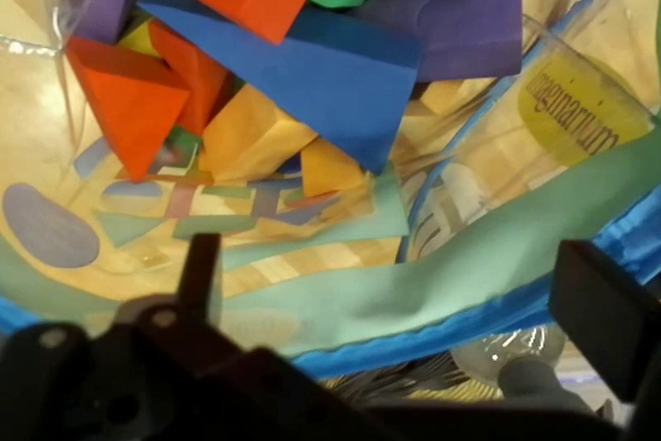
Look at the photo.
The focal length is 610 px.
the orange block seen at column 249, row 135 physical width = 5 cm.
